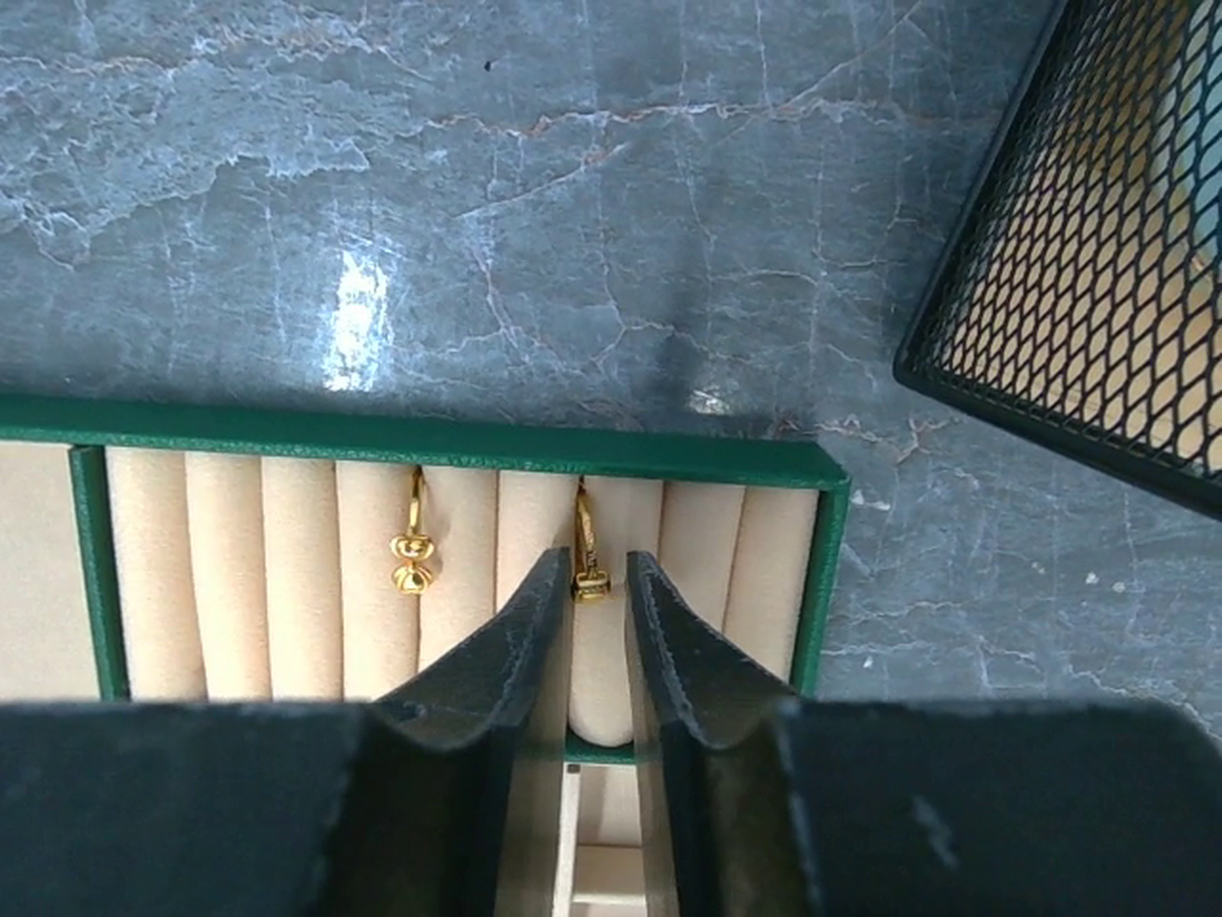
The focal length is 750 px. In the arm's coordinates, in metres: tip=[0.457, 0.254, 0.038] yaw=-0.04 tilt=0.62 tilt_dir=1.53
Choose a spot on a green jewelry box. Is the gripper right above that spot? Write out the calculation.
Green jewelry box: at (96, 425)
Where the gripper would land: (597, 564)
Gap right in the image ≈ -0.098 m
Gap up in the image ≈ 0.028 m
Image right, in the arm's axes = (cos(yaw), sin(yaw)) = (cos(-0.04), sin(-0.04)) = (0.999, -0.040)
Image up, in the arm's axes = (-sin(yaw), cos(yaw)) = (0.040, 0.999)
Move = gap right × image right + gap up × image up = -0.098 × (0.999, -0.040) + 0.028 × (0.040, 0.999) = (-0.097, 0.032) m
Goal = tip + move = (0.457, 0.254) + (-0.097, 0.032) = (0.360, 0.286) m
Distance to move = √((-0.097)² + 0.032²) = 0.102 m
Lined up (within 0.02 m)? 0.102 ≥ 0.02, so no
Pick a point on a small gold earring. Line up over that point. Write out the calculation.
Small gold earring: at (413, 549)
Where the gripper would land: (597, 564)
Gap right in the image ≈ -0.036 m
Gap up in the image ≈ 0.004 m
Image right, in the arm's axes = (cos(yaw), sin(yaw)) = (cos(-0.04), sin(-0.04)) = (0.999, -0.040)
Image up, in the arm's axes = (-sin(yaw), cos(yaw)) = (0.040, 0.999)
Move = gap right × image right + gap up × image up = -0.036 × (0.999, -0.040) + 0.004 × (0.040, 0.999) = (-0.036, 0.005) m
Goal = tip + move = (0.457, 0.254) + (-0.036, 0.005) = (0.421, 0.259) m
Distance to move = √((-0.036)² + 0.005²) = 0.036 m
Lined up already (within 0.02 m)? 0.036 ≥ 0.02, so no
